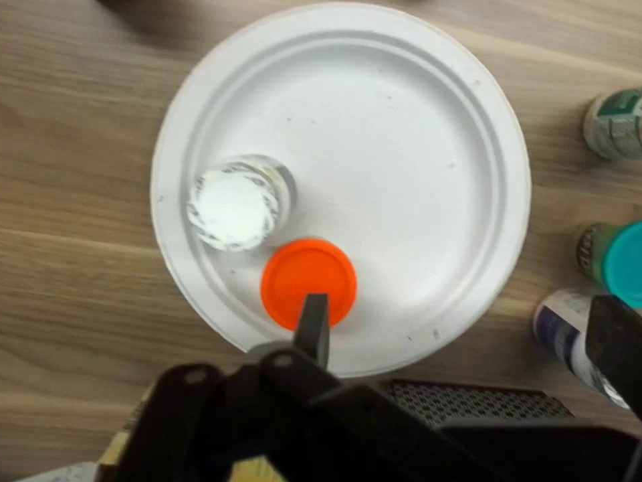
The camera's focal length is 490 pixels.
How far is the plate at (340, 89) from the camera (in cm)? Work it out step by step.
Physical size: about 21.9 cm
Edges: (158, 136), (524, 235)
Size in pixels = sqrt((524 - 158)^2 + (235 - 136)^2) = 379 px
Depth = focal length * physical size / size in pixels = 490 * 21.9 / 379 = 28.3 cm
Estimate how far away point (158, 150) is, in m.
0.273
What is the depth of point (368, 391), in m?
0.096
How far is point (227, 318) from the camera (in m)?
0.293
